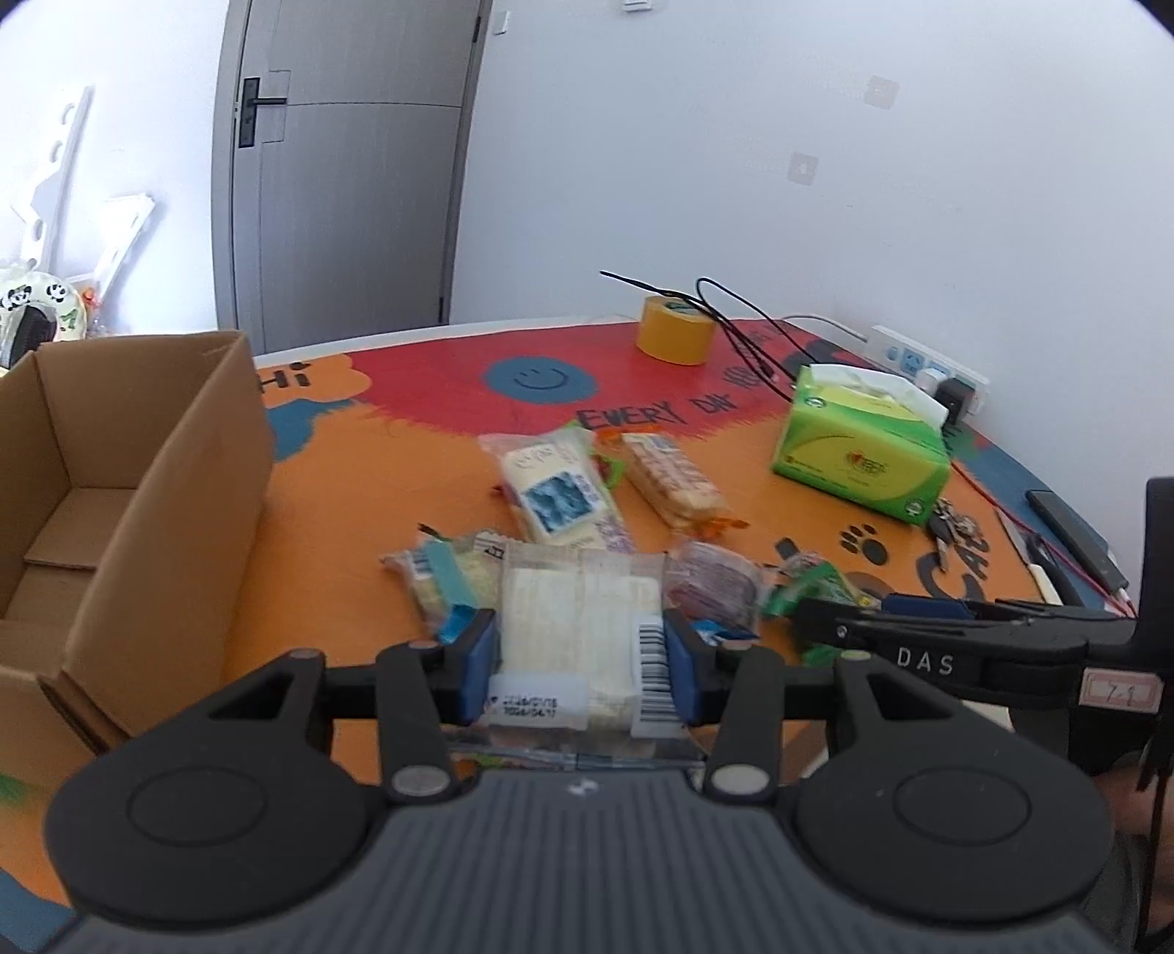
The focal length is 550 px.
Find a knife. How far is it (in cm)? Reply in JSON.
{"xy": [1045, 588], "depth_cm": 33.6}
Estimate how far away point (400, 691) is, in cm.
8.2
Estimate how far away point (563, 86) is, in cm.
115.1
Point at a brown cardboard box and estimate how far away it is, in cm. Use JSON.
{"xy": [136, 448], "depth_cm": 23.6}
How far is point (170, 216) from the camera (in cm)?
116.6
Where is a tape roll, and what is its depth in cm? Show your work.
Pixel: (674, 332)
Edges: (640, 322), (711, 340)
Apparent size = sqrt((711 - 640)**2 + (340 - 322)**2) = 73 px
Actual size ~ 7.5 cm
Distance from the camera = focal length * actual size / apparent size = 550 * 7.5 / 73 = 56.5 cm
